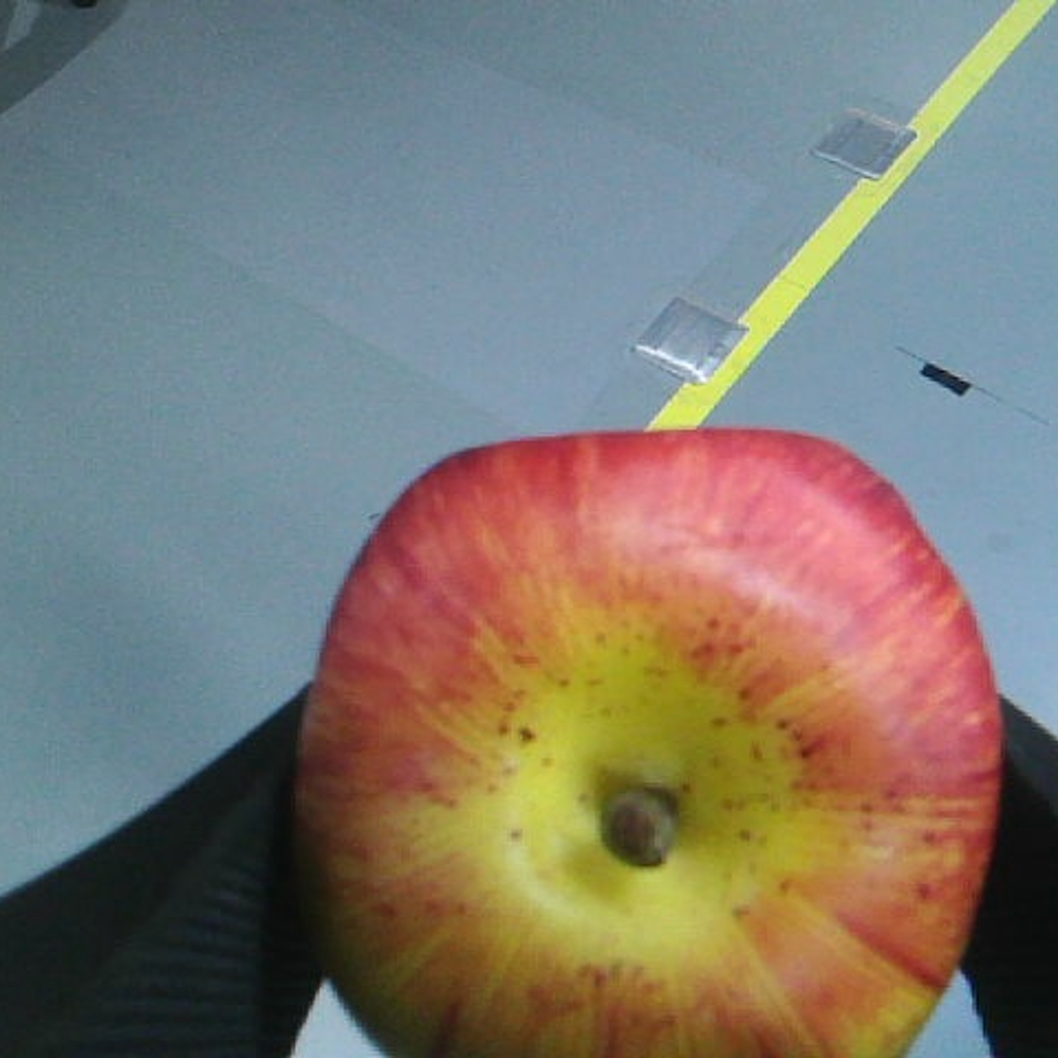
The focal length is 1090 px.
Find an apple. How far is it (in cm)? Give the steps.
Location: (649, 776)
Edges: (300, 743), (1001, 743)
Span in the image = 1001 - 300 = 701 px
Actual span: about 6.4 cm
Depth = focal length * actual span / span in the image = 1090 * 6.4 / 701 = 10.0 cm
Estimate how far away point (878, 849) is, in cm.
9.8
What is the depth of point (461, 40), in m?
1.867
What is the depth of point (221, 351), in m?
1.541
